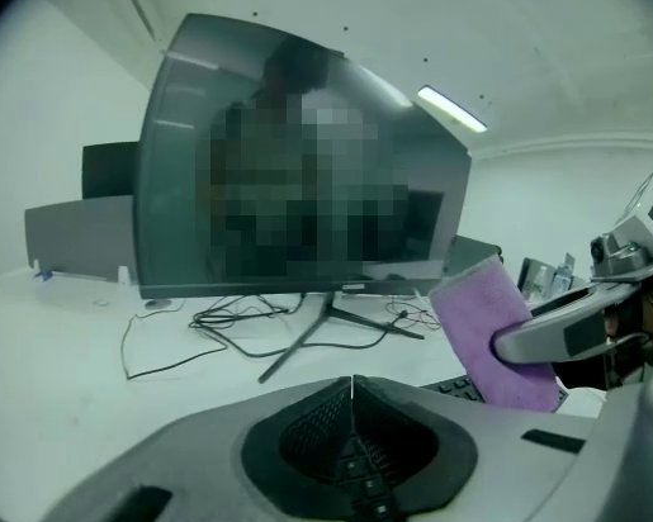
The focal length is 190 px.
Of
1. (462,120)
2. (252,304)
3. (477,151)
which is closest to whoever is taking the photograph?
(252,304)

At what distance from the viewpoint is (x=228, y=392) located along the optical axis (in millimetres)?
194

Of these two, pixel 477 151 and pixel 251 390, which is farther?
pixel 477 151

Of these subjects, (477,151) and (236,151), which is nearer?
(236,151)

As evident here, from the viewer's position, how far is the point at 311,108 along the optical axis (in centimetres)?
21.9

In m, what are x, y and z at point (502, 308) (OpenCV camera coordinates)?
(0.126, 0.032, 0.102)

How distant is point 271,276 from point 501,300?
0.831 ft

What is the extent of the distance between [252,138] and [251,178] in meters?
0.05

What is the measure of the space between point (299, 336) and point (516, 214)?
3678mm

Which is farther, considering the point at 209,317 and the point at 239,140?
the point at 209,317

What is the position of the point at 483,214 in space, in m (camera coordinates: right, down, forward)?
(2.754, -0.898, 2.758)

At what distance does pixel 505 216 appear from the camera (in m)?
2.38

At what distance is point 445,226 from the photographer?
40.5 cm

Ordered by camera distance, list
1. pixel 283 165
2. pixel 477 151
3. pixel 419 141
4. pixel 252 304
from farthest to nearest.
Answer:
pixel 477 151 > pixel 252 304 > pixel 419 141 > pixel 283 165

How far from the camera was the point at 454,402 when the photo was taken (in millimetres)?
56

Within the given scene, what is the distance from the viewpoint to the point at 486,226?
2.71 metres

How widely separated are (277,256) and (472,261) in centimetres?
72.4

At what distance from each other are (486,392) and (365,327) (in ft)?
1.00

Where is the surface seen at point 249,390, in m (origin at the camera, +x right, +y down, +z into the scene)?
(-0.101, 0.160, 0.202)

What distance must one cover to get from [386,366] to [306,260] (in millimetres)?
212

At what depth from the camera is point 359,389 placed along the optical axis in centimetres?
8.8

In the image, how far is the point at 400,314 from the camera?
45.9 cm

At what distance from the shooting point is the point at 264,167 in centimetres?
22.0
